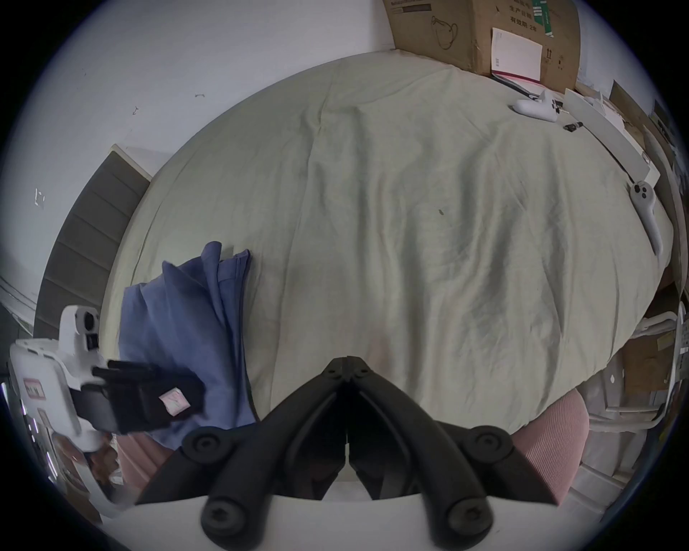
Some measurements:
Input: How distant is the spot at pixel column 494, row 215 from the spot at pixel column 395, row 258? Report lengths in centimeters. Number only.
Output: 9.6
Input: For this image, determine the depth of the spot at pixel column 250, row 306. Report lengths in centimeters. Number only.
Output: 17.2
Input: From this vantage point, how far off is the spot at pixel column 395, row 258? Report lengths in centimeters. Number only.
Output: 14.8
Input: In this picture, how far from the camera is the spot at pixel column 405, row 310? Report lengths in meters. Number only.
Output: 0.133
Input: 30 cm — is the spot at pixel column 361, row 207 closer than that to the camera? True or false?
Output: true
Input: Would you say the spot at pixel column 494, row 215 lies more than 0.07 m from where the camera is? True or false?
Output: true
